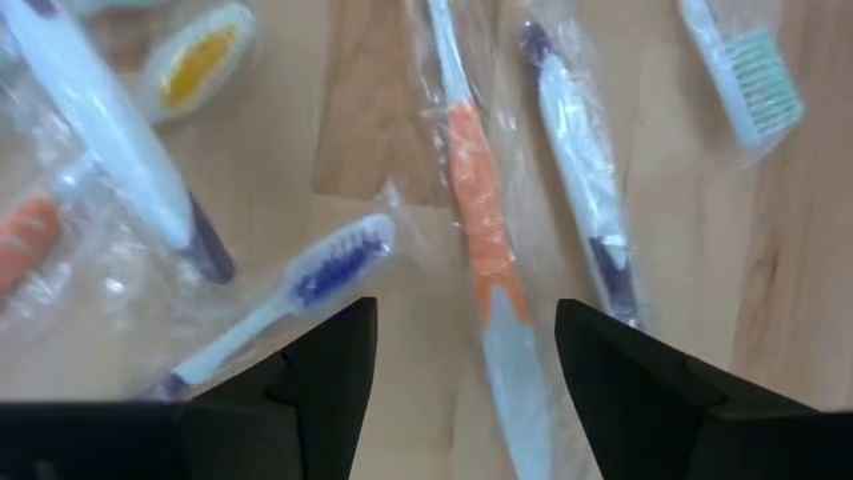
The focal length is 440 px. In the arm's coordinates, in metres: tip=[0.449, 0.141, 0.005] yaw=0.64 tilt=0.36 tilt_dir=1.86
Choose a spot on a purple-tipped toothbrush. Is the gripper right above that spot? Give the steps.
Purple-tipped toothbrush: pixel (584, 188)
Going straight down, the gripper lands at: (457, 306)
Error right in the image ≈ 0.037 m
Error up in the image ≈ 0.033 m
Image right, in the arm's axes = (cos(yaw), sin(yaw)) = (cos(0.64), sin(0.64)) = (0.802, 0.597)
Image up, in the arm's axes = (-sin(yaw), cos(yaw)) = (-0.597, 0.802)
Move = error right * image right + error up * image up = 0.037 * (0.802, 0.597) + 0.033 * (-0.597, 0.802) = (0.010, 0.049) m
New position = tip + move = (0.449, 0.141) + (0.010, 0.049) = (0.459, 0.190) m
Length of the move = sqrt(0.010^2 + 0.049^2) = 0.050 m
Lined up (within 0.02 m)? 0.050 >= 0.02, so no
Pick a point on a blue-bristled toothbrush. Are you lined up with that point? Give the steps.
Blue-bristled toothbrush: pixel (313, 290)
Going straight down, the gripper lands at: (457, 306)
Error right in the image ≈ -0.039 m
Error up in the image ≈ 0.005 m
Image right, in the arm's axes = (cos(yaw), sin(yaw)) = (cos(0.64), sin(0.64)) = (0.802, 0.597)
Image up, in the arm's axes = (-sin(yaw), cos(yaw)) = (-0.597, 0.802)
Move = error right * image right + error up * image up = -0.039 * (0.802, 0.597) + 0.005 * (-0.597, 0.802) = (-0.034, -0.019) m
New position = tip + move = (0.449, 0.141) + (-0.034, -0.019) = (0.415, 0.122) m
Length of the move = sqrt((-0.034)^2 + (-0.019)^2) = 0.039 m
Lined up (within 0.02 m)? 0.039 >= 0.02, so no
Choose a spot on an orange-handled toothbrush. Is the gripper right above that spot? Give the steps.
Orange-handled toothbrush: pixel (483, 242)
Going straight down, the gripper lands at: (457, 306)
Error right in the image ≈ 0.007 m
Error up in the image ≈ 0.018 m
Image right, in the arm's axes = (cos(yaw), sin(yaw)) = (cos(0.64), sin(0.64)) = (0.802, 0.597)
Image up, in the arm's axes = (-sin(yaw), cos(yaw)) = (-0.597, 0.802)
Move = error right * image right + error up * image up = 0.007 * (0.802, 0.597) + 0.018 * (-0.597, 0.802) = (-0.005, 0.019) m
New position = tip + move = (0.449, 0.141) + (-0.005, 0.019) = (0.444, 0.160) m
Length of the move = sqrt((-0.005)^2 + 0.019^2) = 0.01965 m
Lined up (within 0.02 m)? 0.01965 < 0.02, so yes
